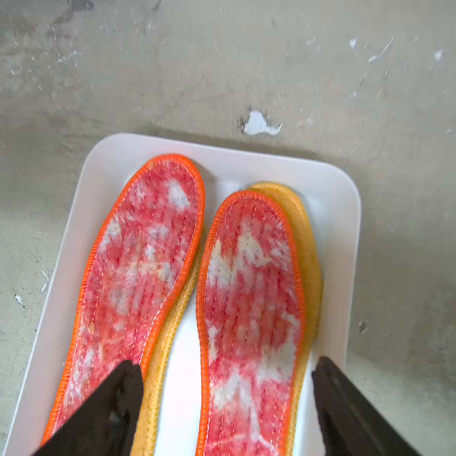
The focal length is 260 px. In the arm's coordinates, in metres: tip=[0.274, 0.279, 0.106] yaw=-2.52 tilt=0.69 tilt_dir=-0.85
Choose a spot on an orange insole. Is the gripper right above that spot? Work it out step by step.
Orange insole: pixel (145, 247)
Going straight down, the gripper lands at: (233, 337)
Gap right in the image ~ -0.063 m
Gap up in the image ~ 0.055 m
Image right, in the arm's axes = (cos(yaw), sin(yaw)) = (cos(-2.52), sin(-2.52)) = (-0.813, -0.582)
Image up, in the arm's axes = (-sin(yaw), cos(yaw)) = (0.582, -0.813)
Move = gap right * image right + gap up * image up = -0.063 * (-0.813, -0.582) + 0.055 * (0.582, -0.813) = (0.083, -0.008) m
Goal = tip + move = (0.274, 0.279) + (0.083, -0.008) = (0.357, 0.271) m
Distance to move = sqrt(0.083**2 + (-0.008)**2) = 0.083 m
Lined up (within 0.02 m)? 0.083 >= 0.02, so no
